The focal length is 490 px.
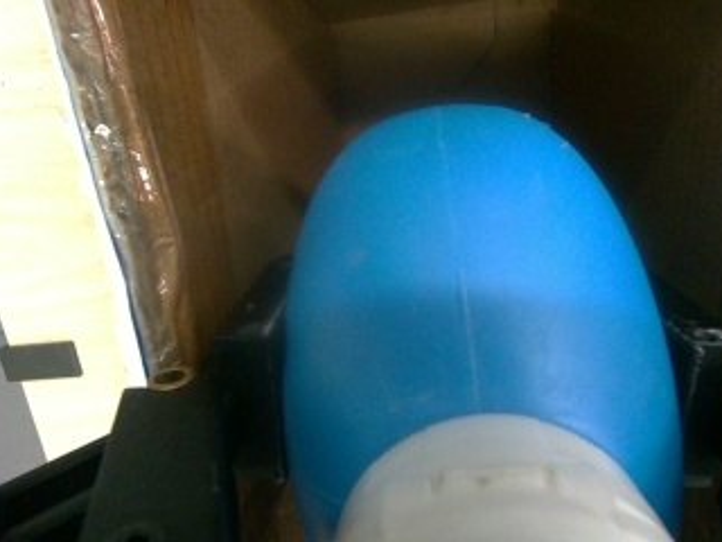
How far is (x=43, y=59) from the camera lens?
24.7cm

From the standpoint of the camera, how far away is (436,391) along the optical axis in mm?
62

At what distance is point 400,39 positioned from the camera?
20.5 cm

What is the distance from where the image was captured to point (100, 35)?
63 millimetres

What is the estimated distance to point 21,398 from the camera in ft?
1.031

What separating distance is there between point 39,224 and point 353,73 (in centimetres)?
18.7

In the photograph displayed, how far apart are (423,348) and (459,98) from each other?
17.1cm

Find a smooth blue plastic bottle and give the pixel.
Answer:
[472, 328]

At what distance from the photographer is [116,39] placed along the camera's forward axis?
6.5cm

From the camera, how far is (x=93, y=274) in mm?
277

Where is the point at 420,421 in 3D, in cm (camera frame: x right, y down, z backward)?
(0.8, 1.9, -6.2)

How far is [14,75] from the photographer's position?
0.825 feet

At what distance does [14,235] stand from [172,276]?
10.46 inches

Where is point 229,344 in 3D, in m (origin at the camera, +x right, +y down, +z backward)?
(-0.019, 0.010, -0.072)

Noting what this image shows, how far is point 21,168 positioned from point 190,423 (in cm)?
26.2

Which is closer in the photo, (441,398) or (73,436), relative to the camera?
(441,398)

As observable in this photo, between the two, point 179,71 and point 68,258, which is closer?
point 179,71

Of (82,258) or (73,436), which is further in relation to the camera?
(73,436)
